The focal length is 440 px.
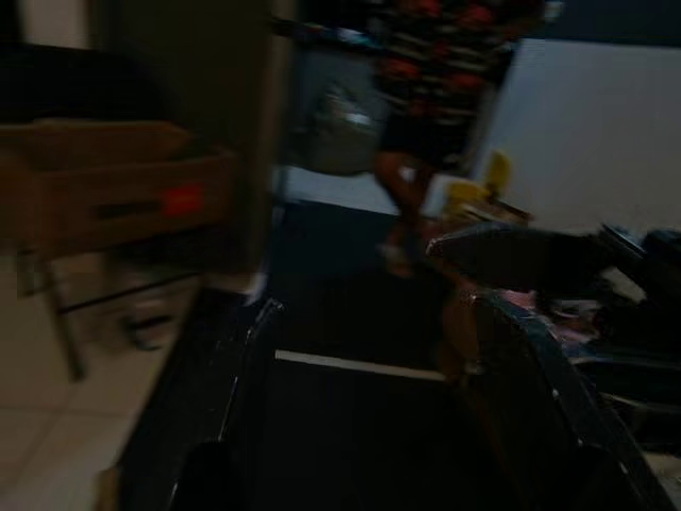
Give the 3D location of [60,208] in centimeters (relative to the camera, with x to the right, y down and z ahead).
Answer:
(-55.9, -8.5, 84.6)

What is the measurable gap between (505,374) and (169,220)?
981 mm

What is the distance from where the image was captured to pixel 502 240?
0.578 feet

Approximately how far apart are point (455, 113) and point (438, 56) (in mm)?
193

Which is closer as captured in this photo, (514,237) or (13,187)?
(514,237)

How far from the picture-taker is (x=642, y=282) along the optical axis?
166mm

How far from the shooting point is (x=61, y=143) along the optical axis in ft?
3.22

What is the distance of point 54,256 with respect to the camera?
34.25 inches

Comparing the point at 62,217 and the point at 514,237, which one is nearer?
the point at 514,237

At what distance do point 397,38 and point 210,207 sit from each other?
0.90 metres

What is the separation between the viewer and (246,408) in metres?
0.07

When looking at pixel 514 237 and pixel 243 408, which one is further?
pixel 514 237

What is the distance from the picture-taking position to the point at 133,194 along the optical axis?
35.16 inches

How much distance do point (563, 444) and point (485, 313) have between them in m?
0.04

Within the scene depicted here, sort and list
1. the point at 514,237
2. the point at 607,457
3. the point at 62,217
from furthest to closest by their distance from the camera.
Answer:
the point at 62,217 → the point at 514,237 → the point at 607,457

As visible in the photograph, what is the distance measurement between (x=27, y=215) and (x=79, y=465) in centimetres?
51.5

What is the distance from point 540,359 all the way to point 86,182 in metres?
0.95

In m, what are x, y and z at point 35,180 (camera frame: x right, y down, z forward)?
(-0.597, -0.137, 0.833)

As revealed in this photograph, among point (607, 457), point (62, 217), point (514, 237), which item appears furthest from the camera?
point (62, 217)

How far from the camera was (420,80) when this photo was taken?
1470 millimetres

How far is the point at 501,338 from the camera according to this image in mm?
94

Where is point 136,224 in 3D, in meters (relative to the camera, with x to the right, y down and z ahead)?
(-0.444, -0.059, 0.921)

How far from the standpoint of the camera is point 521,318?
9.1 centimetres
